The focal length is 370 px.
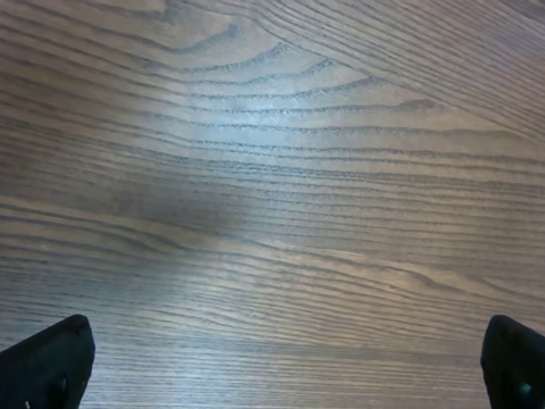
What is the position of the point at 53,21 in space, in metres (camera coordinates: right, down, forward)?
(-0.109, -0.091, 0.185)

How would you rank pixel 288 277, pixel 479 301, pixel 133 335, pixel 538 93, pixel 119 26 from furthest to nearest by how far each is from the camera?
pixel 479 301
pixel 538 93
pixel 288 277
pixel 133 335
pixel 119 26

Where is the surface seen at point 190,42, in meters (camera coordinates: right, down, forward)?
(-0.046, -0.090, 0.205)

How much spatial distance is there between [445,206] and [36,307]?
0.924ft

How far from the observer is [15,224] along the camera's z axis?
0.198 meters

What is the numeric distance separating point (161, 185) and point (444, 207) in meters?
0.208

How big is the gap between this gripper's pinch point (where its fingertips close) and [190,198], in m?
0.142

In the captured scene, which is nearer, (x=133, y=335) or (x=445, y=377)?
(x=133, y=335)

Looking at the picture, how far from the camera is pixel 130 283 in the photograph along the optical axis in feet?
0.728

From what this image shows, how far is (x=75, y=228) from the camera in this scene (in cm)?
20.7

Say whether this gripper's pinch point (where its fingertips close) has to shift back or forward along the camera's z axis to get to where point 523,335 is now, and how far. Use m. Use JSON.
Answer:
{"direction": "back", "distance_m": 0.020}

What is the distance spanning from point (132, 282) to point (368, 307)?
169mm

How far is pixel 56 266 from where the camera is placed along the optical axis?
20.8 cm

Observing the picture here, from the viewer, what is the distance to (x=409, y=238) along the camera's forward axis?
277mm

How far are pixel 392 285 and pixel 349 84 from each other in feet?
0.500

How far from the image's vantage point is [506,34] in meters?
0.267

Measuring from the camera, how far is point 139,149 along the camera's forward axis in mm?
209

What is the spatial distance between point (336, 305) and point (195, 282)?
105mm

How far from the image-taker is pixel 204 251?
0.232 m

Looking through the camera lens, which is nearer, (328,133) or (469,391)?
(328,133)

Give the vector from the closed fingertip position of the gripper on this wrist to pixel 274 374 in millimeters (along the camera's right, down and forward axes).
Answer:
(0, 89, 170)

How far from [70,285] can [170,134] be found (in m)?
0.103

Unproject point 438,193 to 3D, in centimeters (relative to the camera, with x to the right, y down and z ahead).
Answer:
(12.7, -0.8, 27.7)

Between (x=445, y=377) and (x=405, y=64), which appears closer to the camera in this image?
(x=405, y=64)

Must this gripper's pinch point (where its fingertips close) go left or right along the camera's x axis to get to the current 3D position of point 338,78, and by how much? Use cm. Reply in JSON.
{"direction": "right", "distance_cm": 4.1}

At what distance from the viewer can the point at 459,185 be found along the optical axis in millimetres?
281

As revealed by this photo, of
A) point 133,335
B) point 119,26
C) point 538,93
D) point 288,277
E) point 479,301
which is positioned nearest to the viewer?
point 119,26
